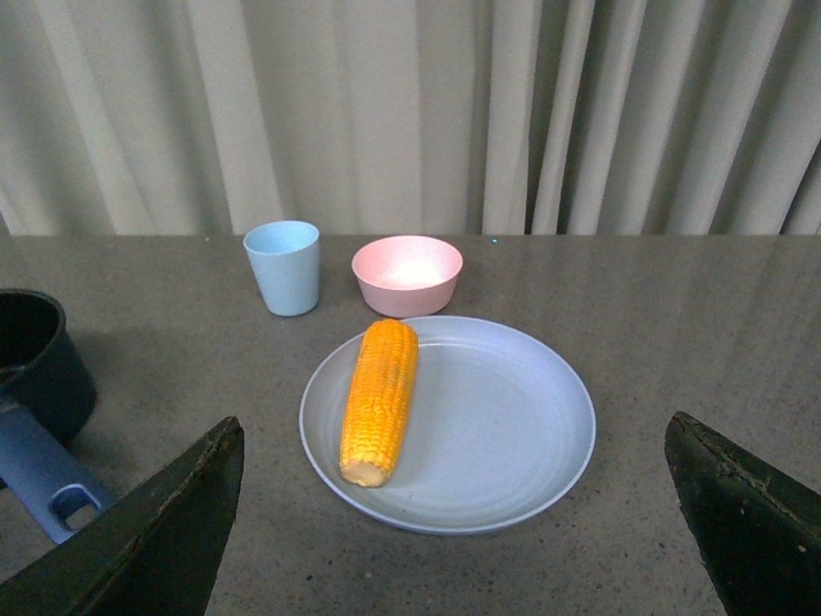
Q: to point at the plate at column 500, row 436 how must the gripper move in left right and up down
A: 0.062 m right, 0.213 m down
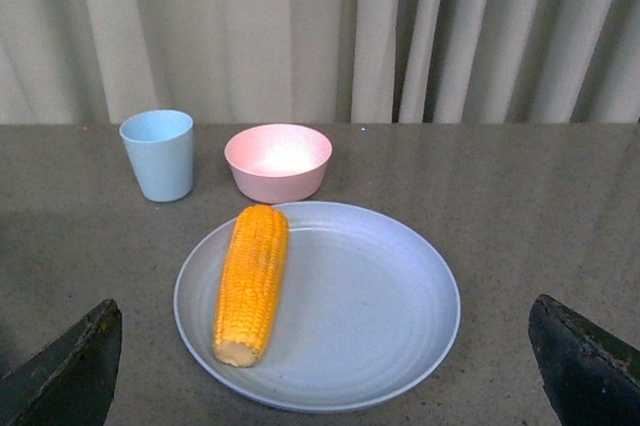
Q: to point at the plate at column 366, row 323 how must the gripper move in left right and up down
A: 0.058 m right, 0.212 m down
